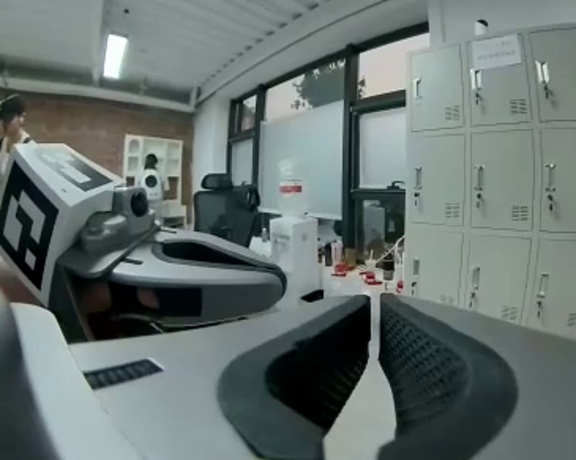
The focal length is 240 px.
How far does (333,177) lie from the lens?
2.403m

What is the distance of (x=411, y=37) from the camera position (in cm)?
146.1

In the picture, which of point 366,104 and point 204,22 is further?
point 204,22

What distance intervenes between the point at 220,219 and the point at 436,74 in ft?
7.366

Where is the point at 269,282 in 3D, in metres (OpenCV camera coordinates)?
(-0.013, 0.034, 0.162)

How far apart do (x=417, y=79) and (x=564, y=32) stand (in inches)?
28.98

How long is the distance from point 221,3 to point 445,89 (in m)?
2.398

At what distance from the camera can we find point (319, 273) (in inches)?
87.66

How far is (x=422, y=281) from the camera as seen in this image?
3.531 ft

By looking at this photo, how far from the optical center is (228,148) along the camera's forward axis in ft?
13.822

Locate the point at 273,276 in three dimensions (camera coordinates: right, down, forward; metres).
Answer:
(-0.010, 0.031, 0.167)

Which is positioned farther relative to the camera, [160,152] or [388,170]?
[160,152]

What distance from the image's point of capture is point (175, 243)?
19.5cm

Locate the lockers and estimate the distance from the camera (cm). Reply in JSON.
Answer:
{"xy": [512, 181], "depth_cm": 65.7}

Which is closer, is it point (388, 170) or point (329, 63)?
point (388, 170)

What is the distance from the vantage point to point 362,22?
156.1 cm

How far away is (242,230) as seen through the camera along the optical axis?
180.1 cm

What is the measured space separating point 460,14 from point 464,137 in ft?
3.664
